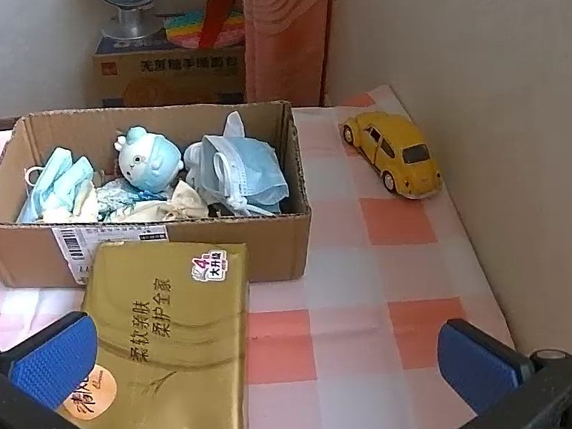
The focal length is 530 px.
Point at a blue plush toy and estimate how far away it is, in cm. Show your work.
Pixel: (150, 163)
Opposite edges: (130, 182), (162, 135)
Size in the image = √((162 − 130)² + (182 − 135)²) = 57 px
True size ≈ 4.4 cm
Depth = focal length × true size / size in the image = 530 × 4.4 / 57 = 40.9 cm
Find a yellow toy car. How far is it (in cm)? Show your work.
Pixel: (392, 144)
Opposite edges: (376, 169), (419, 131)
Size in the image = √((419 − 376)² + (169 − 131)²) = 57 px
True size ≈ 5.1 cm
Depth = focal length × true size / size in the image = 530 × 5.1 / 57 = 47.4 cm
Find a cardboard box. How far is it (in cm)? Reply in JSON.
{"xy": [31, 254], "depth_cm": 33.7}
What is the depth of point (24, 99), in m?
1.36
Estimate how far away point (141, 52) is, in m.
1.07
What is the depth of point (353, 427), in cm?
29.0
